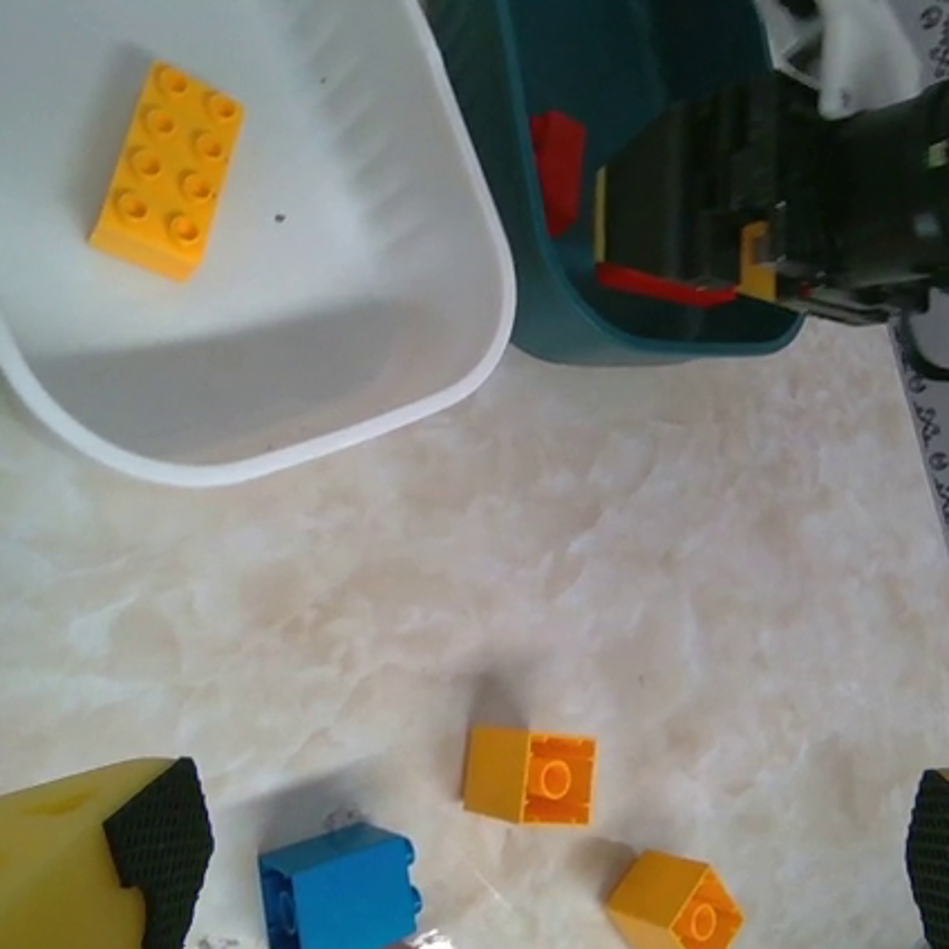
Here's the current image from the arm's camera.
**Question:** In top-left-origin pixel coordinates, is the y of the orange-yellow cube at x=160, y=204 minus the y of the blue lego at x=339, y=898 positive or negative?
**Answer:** negative

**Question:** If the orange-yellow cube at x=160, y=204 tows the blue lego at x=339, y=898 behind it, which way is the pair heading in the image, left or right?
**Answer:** left

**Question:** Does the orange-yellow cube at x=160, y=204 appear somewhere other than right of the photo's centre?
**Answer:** yes

